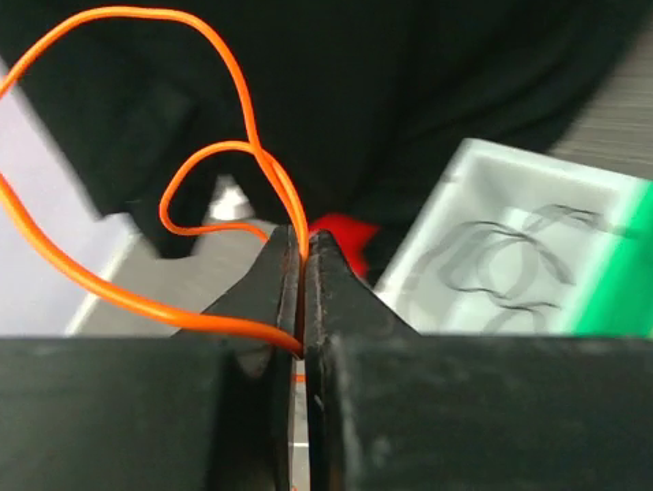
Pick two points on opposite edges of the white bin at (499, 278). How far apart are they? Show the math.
Actual size ≈ 12.1 cm
Edge pixels: (426, 202), (592, 287)
Size in the image = √((592 - 426)² + (287 - 202)²) = 186 px
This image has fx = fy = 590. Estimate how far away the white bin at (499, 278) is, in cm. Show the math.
Distance = focal length · actual size / size in the image = 590 · 12.1 / 186 = 38.4 cm
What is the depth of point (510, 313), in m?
0.41
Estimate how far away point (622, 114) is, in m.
0.45
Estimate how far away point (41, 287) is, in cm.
75.7
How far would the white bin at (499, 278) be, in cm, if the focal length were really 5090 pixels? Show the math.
Distance = focal length · actual size / size in the image = 5090 · 12.1 / 186 = 331.1 cm
